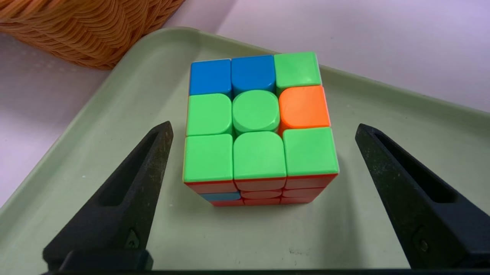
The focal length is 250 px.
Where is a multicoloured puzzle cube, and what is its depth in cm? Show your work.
Pixel: (254, 114)
Opposite edges: (186, 136), (330, 125)
Span in the image = √((330 − 186)² + (136 − 125)²) = 144 px
Real span ≈ 5.4 cm
Distance = focal length × real span ÷ span in the image = 250 × 5.4 ÷ 144 = 9.4 cm
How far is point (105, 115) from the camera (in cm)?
17.2
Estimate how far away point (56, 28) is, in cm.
12.1
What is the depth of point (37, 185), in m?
0.15
